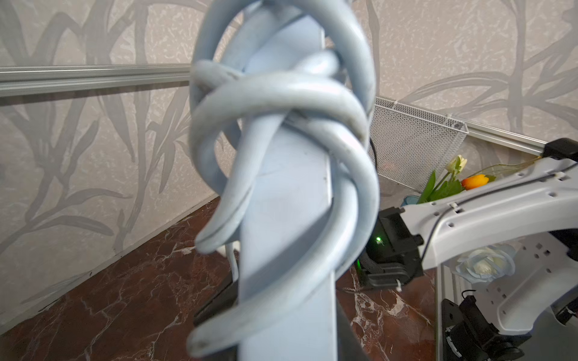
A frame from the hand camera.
Which is nearer to the camera, would you say: the point at (338, 140) or the point at (453, 170)?
the point at (338, 140)
For this image, is the point at (67, 331) less than 20 centimetres away from the camera?
no
How much farther from the viewer is the point at (472, 39) than the point at (99, 319) (cm)?
8.2 centimetres
How far off is the point at (111, 158) from whoever took this picture (cm)?
44.0 centimetres
dist the point at (338, 140) to the point at (453, 170) (cm)?
58.2 centimetres
What's the length of the vector from the point at (111, 158) to the point at (82, 38) (cm)?
21.1 centimetres
What's the depth of the point at (82, 38) in this frame (cm)?
33.8 centimetres
Distance from the point at (67, 331) to the point at (99, 319) (cm)?
4.5 centimetres
